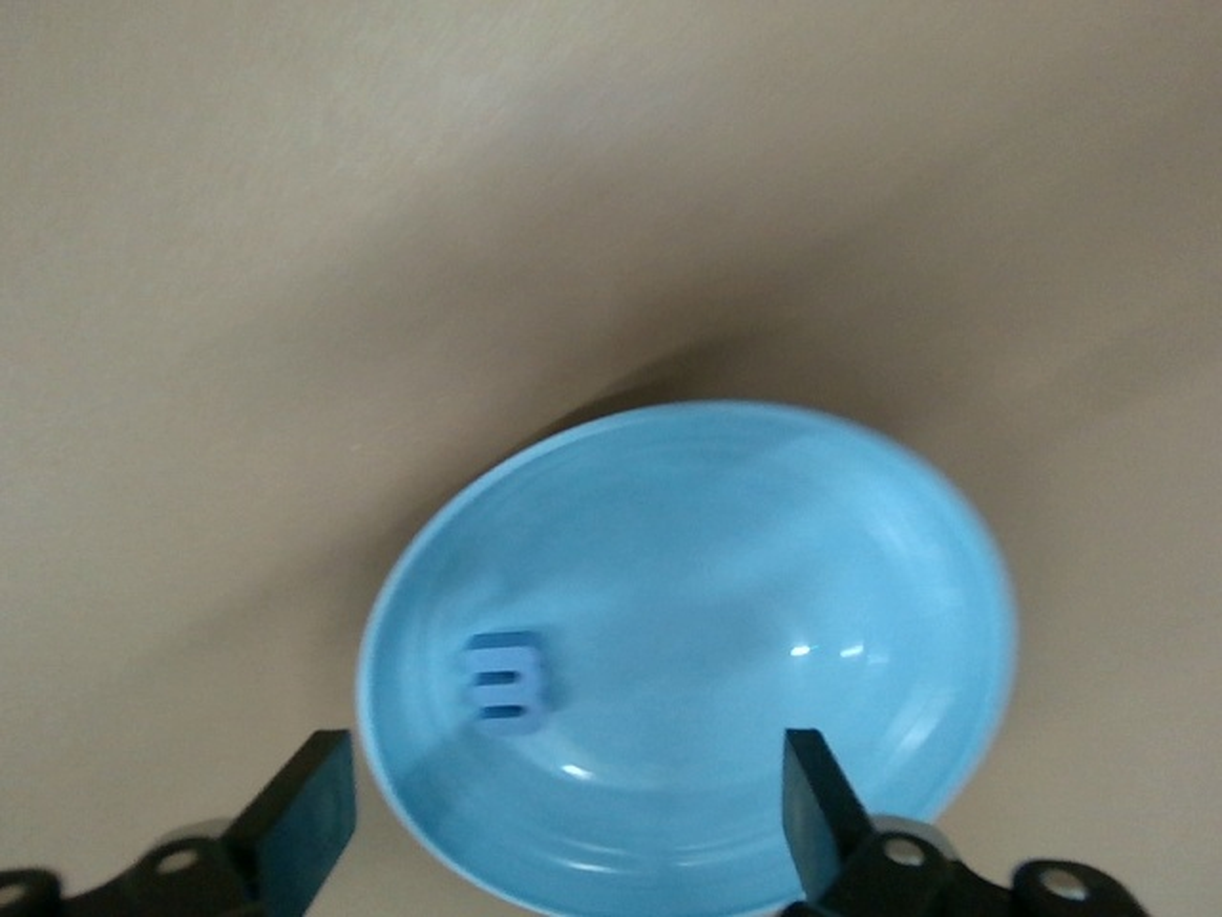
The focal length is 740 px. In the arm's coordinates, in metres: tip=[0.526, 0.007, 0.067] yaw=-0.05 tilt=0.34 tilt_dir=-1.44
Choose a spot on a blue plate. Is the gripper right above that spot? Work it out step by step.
Blue plate: at (676, 583)
Spot straight below the gripper: (567, 582)
Offset right in the picture ≈ 0.033 m
Offset up in the picture ≈ -0.003 m
Picture right, in the arm's axes = (cos(yaw), sin(yaw)) = (cos(-0.05), sin(-0.05)) = (0.999, -0.050)
Picture up, in the arm's axes = (-sin(yaw), cos(yaw)) = (0.050, 0.999)
Move = offset right * picture right + offset up * picture up = 0.033 * (0.999, -0.050) + (-0.003) * (0.050, 0.999) = (0.033, -0.005) m
New position = tip + move = (0.526, 0.007) + (0.033, -0.005) = (0.559, 0.002) m
Length of the move = sqrt(0.033^2 + (-0.005)^2) = 0.033 m
Lined up (within 0.02 m)? 0.033 >= 0.02, so no
